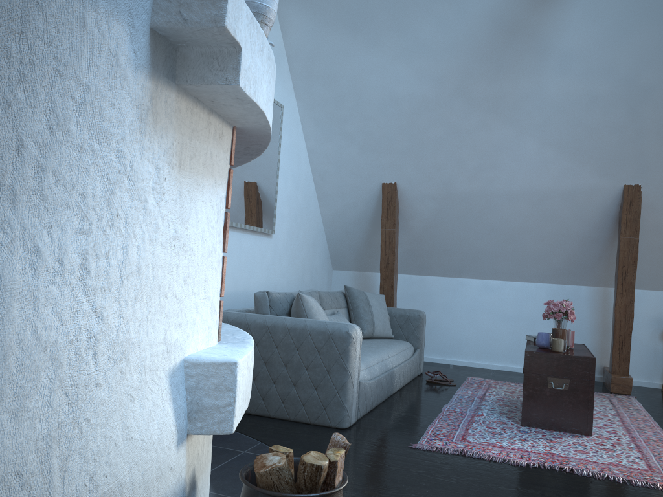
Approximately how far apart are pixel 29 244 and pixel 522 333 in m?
5.69

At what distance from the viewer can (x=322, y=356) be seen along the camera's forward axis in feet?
11.2

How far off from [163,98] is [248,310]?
275 cm

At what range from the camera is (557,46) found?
459 cm

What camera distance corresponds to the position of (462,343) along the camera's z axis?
6268 millimetres

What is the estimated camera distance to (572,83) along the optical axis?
186 inches

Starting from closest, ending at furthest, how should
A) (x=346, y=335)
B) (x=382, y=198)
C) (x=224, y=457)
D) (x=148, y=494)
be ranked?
(x=148, y=494) < (x=224, y=457) < (x=346, y=335) < (x=382, y=198)

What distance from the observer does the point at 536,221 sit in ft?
18.4

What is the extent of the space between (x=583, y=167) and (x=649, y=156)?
0.52m

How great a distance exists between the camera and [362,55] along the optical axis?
511 cm

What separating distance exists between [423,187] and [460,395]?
2.15 meters

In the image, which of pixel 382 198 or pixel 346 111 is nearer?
pixel 346 111

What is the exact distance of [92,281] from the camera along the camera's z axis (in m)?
1.20

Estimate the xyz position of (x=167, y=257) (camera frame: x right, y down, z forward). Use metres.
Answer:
(-0.42, 0.02, 1.47)

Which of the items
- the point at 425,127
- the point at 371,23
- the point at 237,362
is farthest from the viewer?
the point at 425,127

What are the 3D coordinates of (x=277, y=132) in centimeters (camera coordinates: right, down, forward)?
(-49, -104, 516)

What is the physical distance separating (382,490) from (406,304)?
413 cm

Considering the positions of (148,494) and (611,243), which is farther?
(611,243)

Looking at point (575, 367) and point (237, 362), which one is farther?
point (575, 367)

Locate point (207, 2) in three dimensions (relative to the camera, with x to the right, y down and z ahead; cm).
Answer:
(-29, -58, 134)

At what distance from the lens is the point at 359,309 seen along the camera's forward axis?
5.18 m

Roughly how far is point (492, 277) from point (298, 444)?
3769mm

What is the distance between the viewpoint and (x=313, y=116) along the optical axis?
5.64 metres
